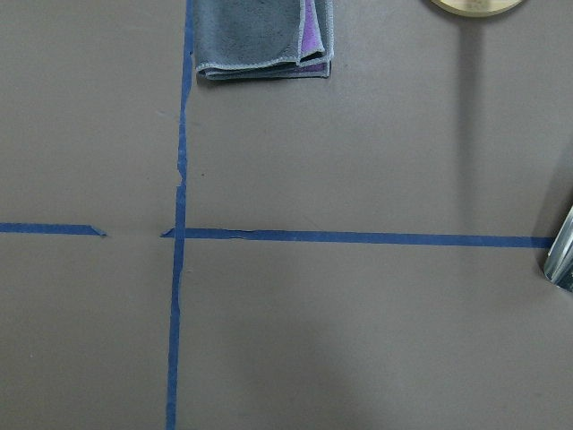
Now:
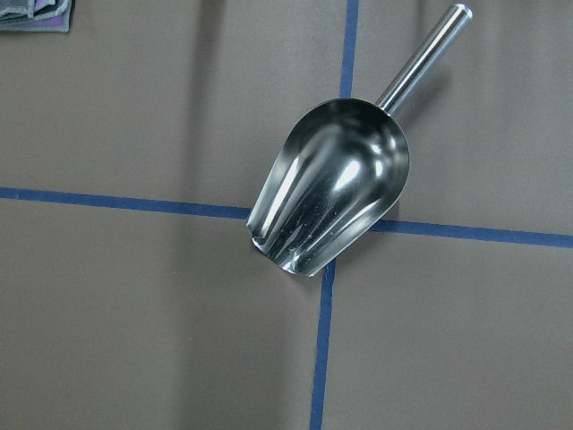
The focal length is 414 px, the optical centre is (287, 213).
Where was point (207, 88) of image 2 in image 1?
[474, 125]
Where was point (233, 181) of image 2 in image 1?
[509, 212]
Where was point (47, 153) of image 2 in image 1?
[321, 195]
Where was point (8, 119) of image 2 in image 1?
[277, 164]
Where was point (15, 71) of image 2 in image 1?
[278, 117]
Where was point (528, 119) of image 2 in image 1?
out of view
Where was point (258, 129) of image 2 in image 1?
[529, 162]
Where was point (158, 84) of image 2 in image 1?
[425, 123]
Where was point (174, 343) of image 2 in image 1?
[467, 367]
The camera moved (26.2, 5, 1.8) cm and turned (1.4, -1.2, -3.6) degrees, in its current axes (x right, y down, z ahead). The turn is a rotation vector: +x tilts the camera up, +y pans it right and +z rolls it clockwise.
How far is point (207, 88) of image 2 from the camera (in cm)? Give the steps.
In image 1: (474, 125)
Lens distortion: small
Corrected for the turn = (474, 125) rotated by (-1.4, 1.2, 3.6) degrees = (489, 147)
Disparity in x = 489 - 207 = 282 px
Pixels from centre = 489 - 287 = 202 px
Depth = (focal length · move right - pixels from centre · move ahead) / disparity = (414 · 26.2 - 202 · 1.8) / 282 = (10846.8 - 363.6) / 282 = 10483.2 / 282 = 37.2 cm
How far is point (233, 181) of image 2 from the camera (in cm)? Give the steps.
In image 1: (509, 212)
Lens distortion: small
Corrected for the turn = (509, 212) rotated by (-1.4, 1.2, 3.6) degrees = (520, 237)
Disparity in x = 520 - 233 = 287 px
Pixels from centre = 520 - 287 = 233 px
Depth = (focal length · move right - pixels from centre · move ahead) / disparity = (414 · 26.2 - 233 · 1.8) / 287 = (10846.8 - 419.4) / 287 = 10427.4 / 287 = 36.3 cm
